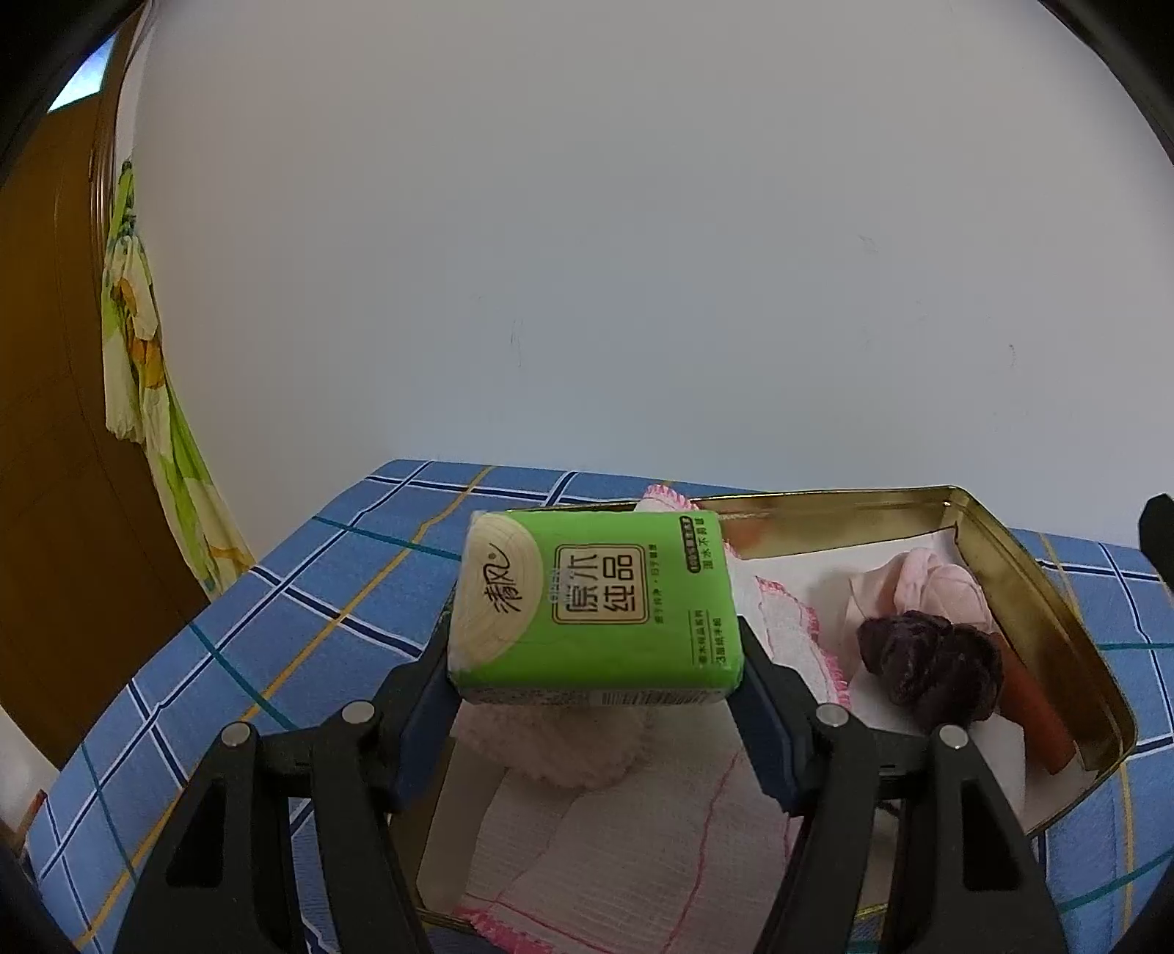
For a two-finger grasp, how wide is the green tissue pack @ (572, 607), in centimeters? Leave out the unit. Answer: 6.2
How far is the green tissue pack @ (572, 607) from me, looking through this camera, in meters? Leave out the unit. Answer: 0.095
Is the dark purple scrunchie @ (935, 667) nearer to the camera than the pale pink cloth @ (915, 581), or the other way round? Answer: dark purple scrunchie
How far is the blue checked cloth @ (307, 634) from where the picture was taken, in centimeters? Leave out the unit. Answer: 22.9
